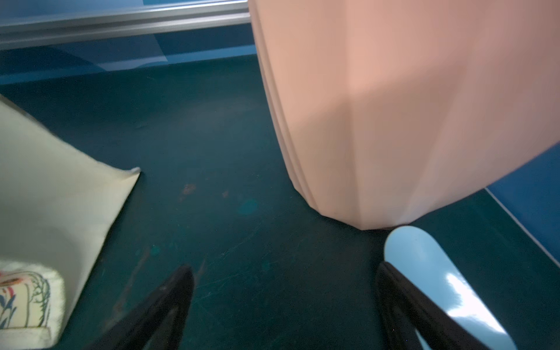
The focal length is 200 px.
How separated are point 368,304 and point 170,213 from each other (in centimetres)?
19.0

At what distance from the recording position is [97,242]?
0.174m

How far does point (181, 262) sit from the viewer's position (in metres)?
0.168

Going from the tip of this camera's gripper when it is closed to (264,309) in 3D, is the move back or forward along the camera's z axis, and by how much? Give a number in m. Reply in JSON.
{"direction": "forward", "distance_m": 0.052}

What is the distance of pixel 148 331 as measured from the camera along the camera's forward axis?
0.075 meters

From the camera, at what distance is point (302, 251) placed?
172 millimetres

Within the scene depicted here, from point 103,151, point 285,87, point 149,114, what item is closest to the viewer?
point 285,87

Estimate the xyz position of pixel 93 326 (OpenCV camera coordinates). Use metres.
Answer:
(-0.134, 0.107, 0.142)

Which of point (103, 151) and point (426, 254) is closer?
point (426, 254)

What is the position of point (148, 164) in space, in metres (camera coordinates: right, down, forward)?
(-0.155, -0.004, 0.234)

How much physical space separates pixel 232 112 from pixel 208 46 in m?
0.185

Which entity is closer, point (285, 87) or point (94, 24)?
point (285, 87)

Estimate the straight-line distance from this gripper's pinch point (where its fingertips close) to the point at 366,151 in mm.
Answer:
72

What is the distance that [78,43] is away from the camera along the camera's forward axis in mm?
348

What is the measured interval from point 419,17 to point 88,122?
39.5cm

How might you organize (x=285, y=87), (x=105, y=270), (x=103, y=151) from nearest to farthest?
(x=285, y=87) < (x=105, y=270) < (x=103, y=151)

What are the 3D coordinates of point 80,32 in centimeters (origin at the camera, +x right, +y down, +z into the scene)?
(-32.1, -20.4, 31.6)

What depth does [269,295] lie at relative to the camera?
15.3cm

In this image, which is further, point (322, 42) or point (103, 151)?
point (103, 151)

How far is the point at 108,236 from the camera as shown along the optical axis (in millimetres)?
181

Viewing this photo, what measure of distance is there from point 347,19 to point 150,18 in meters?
0.394

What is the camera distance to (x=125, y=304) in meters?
0.149

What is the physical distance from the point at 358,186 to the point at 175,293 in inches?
4.39

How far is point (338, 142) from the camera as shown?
100 millimetres

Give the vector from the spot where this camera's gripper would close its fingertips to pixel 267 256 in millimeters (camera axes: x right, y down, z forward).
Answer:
(-11, 21, 75)

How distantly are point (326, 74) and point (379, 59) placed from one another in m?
0.018

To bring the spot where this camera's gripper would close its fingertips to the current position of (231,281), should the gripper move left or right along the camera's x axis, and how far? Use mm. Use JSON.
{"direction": "left", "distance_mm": 39}
